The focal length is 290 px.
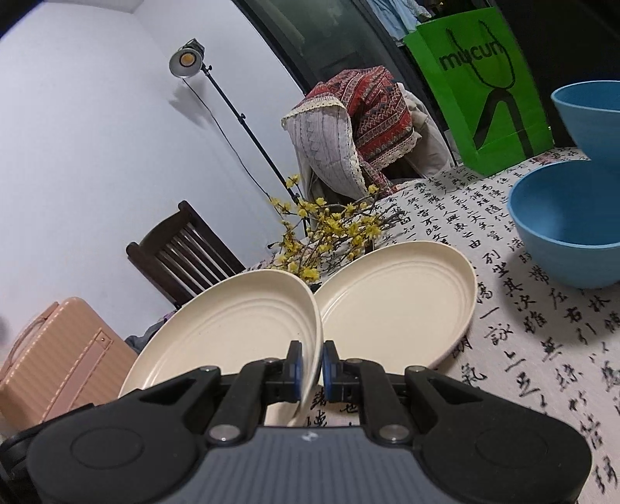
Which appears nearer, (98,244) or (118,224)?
(98,244)

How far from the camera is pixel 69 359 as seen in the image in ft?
1.243

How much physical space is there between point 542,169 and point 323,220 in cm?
31.0

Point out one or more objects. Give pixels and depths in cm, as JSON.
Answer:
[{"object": "cream plate", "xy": [233, 330], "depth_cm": 21.6}, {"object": "green paper bag", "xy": [481, 89], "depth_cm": 31.8}]

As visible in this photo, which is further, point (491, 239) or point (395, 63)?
point (395, 63)

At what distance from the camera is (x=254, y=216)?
170.7 centimetres

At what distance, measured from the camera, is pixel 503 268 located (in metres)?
0.250

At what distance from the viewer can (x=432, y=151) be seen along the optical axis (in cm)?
95.3

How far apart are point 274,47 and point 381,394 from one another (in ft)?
6.634

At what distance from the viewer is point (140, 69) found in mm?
1100

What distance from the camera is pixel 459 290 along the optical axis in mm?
260

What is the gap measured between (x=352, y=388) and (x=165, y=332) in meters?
0.197

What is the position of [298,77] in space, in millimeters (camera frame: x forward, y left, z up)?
(1514, 83, 1294)

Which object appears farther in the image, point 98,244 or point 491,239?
point 98,244

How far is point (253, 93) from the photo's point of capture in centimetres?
144.3

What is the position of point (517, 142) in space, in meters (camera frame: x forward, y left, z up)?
(0.355, -0.352, 0.235)

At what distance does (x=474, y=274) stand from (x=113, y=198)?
1056 millimetres

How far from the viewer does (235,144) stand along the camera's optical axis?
154.2 cm
